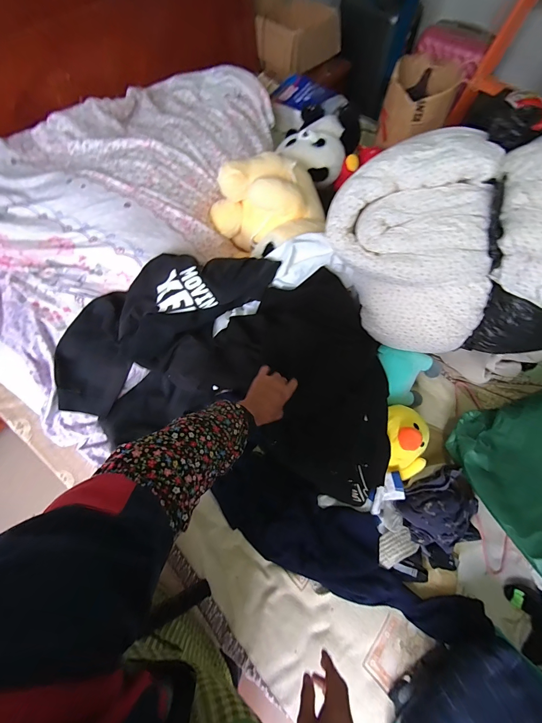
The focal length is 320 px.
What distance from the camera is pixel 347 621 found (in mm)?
653

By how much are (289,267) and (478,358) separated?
55.1cm

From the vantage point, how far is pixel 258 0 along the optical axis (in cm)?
133.9

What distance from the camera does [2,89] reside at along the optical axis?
1.016 meters

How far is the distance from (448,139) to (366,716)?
3.588ft

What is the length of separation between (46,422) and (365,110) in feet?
7.070

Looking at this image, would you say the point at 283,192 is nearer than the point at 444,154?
No

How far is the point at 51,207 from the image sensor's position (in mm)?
779

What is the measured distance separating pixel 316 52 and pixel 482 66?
2.374 ft

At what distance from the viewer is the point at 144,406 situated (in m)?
0.810

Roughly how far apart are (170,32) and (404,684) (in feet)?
7.087

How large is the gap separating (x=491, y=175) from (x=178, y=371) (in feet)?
2.496

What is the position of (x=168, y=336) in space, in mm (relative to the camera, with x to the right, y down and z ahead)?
(-233, -58, 729)

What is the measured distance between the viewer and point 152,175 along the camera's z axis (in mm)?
808

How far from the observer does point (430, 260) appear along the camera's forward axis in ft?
2.004

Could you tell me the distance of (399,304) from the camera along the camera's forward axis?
678 mm

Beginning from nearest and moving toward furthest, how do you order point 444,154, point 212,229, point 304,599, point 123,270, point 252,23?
point 444,154 → point 304,599 → point 123,270 → point 212,229 → point 252,23

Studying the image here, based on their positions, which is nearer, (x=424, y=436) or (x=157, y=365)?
(x=424, y=436)

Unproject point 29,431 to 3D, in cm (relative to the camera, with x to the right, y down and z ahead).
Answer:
(-60.1, 17.3, 79.7)

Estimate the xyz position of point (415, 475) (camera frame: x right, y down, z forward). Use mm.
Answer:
(321, 253, 714)

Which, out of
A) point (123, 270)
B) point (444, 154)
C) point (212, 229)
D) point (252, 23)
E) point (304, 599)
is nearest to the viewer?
point (444, 154)

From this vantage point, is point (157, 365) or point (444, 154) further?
point (157, 365)

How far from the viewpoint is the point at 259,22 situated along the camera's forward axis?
1390 mm
